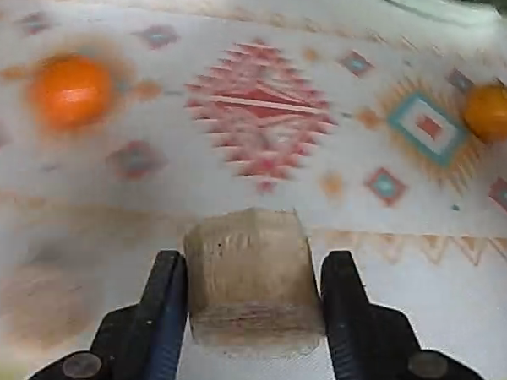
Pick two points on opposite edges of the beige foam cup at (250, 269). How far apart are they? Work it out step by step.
True size ≈ 3.3 cm
Endpoints: (243, 210), (259, 347)
Size in the image = √((259 − 243)² + (347 − 210)²) = 138 px
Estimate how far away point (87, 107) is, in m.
0.21
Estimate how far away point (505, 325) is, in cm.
18.8
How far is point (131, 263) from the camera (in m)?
0.18
